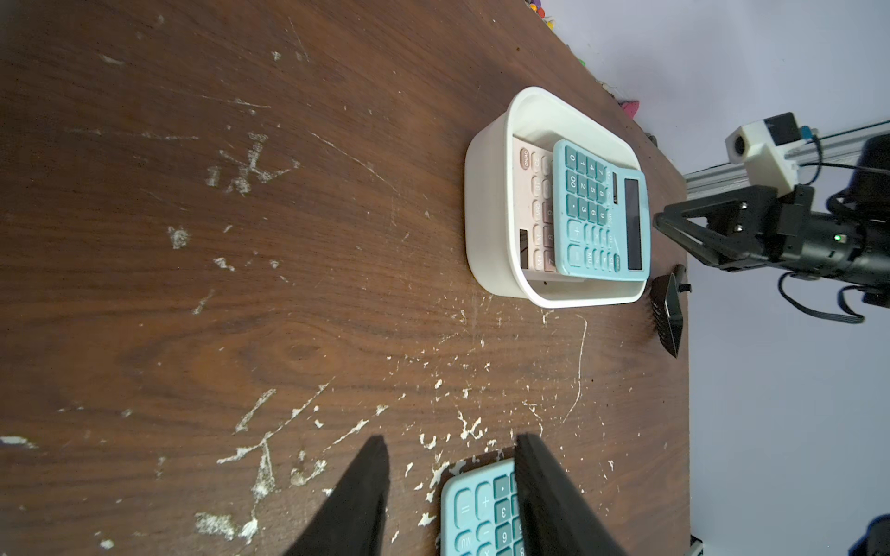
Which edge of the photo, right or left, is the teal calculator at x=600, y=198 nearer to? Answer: right
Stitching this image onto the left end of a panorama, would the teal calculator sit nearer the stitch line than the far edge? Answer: yes
